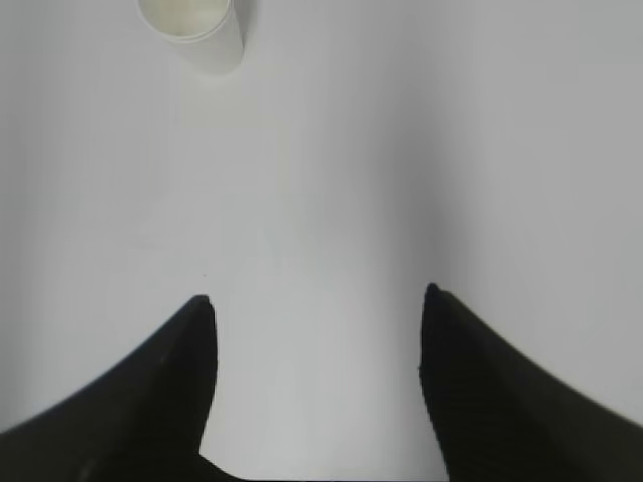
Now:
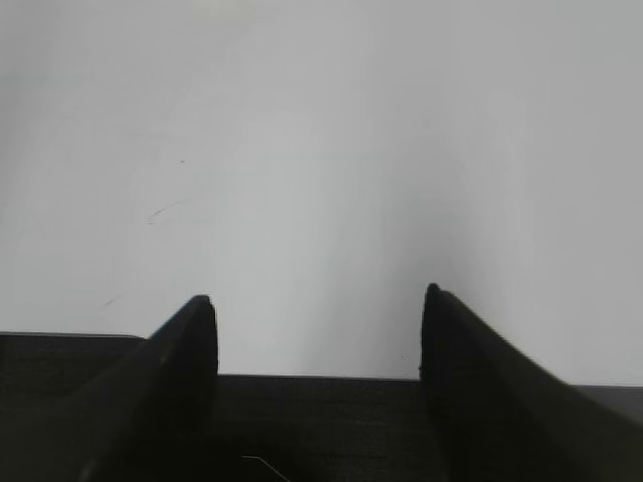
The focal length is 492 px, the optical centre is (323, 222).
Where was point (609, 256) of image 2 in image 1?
[599, 369]
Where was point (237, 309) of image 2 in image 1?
[270, 425]
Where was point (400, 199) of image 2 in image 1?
[412, 314]
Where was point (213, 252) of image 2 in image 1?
[243, 370]
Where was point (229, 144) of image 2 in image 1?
[249, 257]
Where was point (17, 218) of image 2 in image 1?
[57, 339]
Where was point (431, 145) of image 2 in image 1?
[441, 256]
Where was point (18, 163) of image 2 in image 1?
[48, 281]
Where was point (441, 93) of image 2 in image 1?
[451, 199]
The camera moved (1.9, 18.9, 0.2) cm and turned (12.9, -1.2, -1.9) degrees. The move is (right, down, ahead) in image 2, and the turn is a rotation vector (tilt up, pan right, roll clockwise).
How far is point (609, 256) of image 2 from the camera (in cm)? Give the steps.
In image 1: (599, 369)
Lens distortion: small
With the camera's turn undone = (599, 369) rotated by (-12.9, 1.2, 1.9) degrees = (635, 515)
Parallax in y = 515 - 256 = 259 px
Pixels from centre = 515 - 222 = 293 px
Depth = (focal length * move down - pixels from centre * move ahead) / parallax = (492 * 18.9 - 293 * 0.2) / 259 = (9298.8 - 58.6) / 259 = 9240.2 / 259 = 35.7 cm
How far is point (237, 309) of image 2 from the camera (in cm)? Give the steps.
In image 1: (270, 425)
Lens distortion: small
With the camera's turn undone = (270, 425) rotated by (-12.9, 1.2, 1.9) degrees = (265, 568)
Parallax in y = 568 - 309 = 259 px
Pixels from centre = 568 - 222 = 346 px
Depth = (focal length * move down - pixels from centre * move ahead) / parallax = (492 * 18.9 - 346 * 0.2) / 259 = (9298.8 - 69.2) / 259 = 9229.6 / 259 = 35.6 cm
